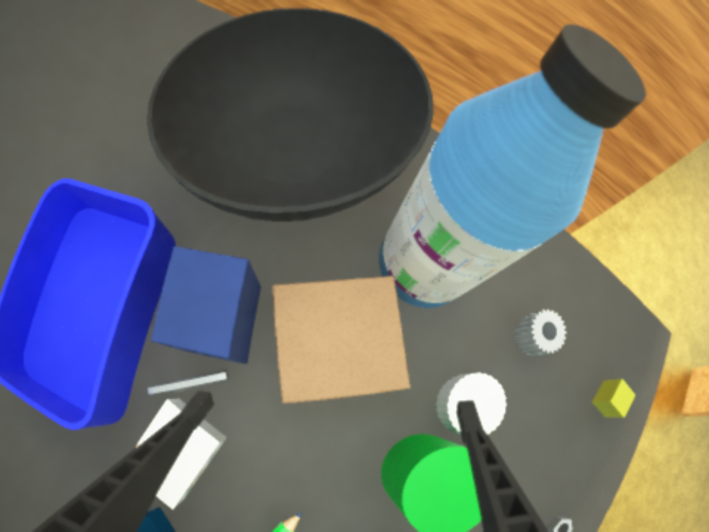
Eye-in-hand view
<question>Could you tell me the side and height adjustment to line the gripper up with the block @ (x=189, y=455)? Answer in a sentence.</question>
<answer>To aim the arm at the block @ (x=189, y=455), jog it 3.1 inches left and 1.9 inches down.</answer>
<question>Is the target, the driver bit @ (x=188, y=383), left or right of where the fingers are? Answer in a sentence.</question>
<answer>With the gripper as reference, the driver bit @ (x=188, y=383) sits to the left.</answer>
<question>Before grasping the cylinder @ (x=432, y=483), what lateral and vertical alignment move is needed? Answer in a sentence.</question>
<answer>Depth aside, aligning with the cylinder @ (x=432, y=483) needs a move of 1.7 inches right and 1.9 inches down.</answer>
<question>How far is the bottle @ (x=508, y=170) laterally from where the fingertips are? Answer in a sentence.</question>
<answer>Centering the tool tip on the bottle @ (x=508, y=170) calls for a sideways translation of 2.4 inches right.</answer>
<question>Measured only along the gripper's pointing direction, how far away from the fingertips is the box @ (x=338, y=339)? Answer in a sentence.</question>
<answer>Counting only the direction the gripper points, the box @ (x=338, y=339) is ahead of the jaw tips by 2.3 inches.</answer>
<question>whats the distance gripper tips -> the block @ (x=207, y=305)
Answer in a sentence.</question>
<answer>Right now, the block @ (x=207, y=305) is 2.8 inches from the gripper tips.</answer>
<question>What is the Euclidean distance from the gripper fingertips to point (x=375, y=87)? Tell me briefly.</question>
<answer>Measured from the fingertips, point (x=375, y=87) is 8.5 inches away.</answer>
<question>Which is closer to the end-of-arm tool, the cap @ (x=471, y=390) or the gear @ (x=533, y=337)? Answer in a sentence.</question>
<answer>Of the cap @ (x=471, y=390) and the gear @ (x=533, y=337), the fingers are closer to the cap.</answer>
